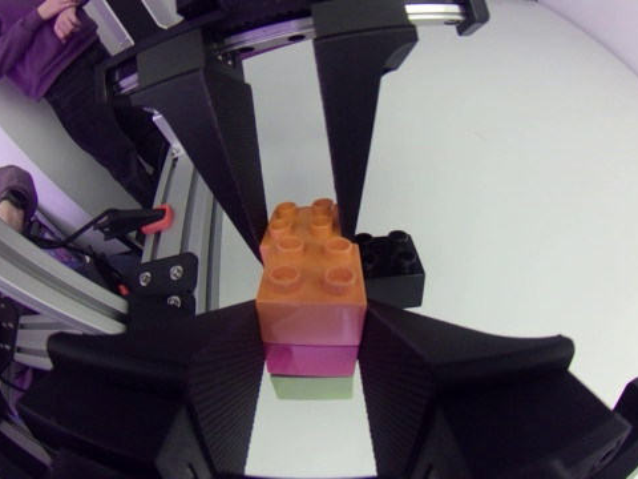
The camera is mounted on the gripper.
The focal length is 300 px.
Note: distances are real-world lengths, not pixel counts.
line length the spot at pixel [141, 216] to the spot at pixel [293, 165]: 0.181 m
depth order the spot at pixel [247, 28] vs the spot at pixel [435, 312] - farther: the spot at pixel [435, 312]
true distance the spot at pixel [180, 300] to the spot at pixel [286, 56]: 0.493 m
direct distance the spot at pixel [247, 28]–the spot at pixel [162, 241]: 0.250 m
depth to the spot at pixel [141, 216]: 0.281 m
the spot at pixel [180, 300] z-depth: 0.234 m
